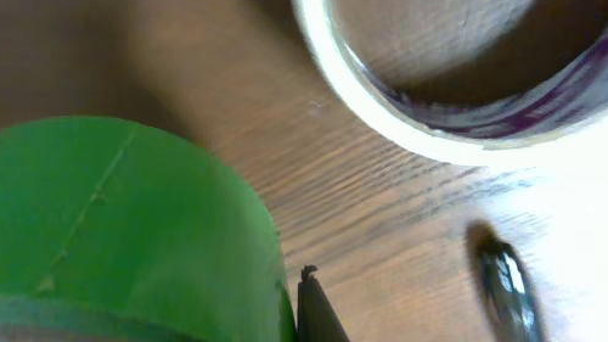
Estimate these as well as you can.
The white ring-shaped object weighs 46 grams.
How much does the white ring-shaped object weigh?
46 grams
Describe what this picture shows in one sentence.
A blurry close-up shows a rounded green object, a white ring that looks like a roll of tape, and small dark objects over a brown wooden surface.
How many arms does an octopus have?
An octopus has eight arms.
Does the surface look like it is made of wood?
Yes, it does.
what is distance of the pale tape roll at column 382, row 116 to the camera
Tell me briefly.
It's 3.7 inches away.
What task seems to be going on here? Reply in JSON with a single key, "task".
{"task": "handling or reaching for items on a wooden table, possibly the white ring"}
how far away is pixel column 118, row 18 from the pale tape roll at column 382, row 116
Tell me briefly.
Looks like 3.1 inches.
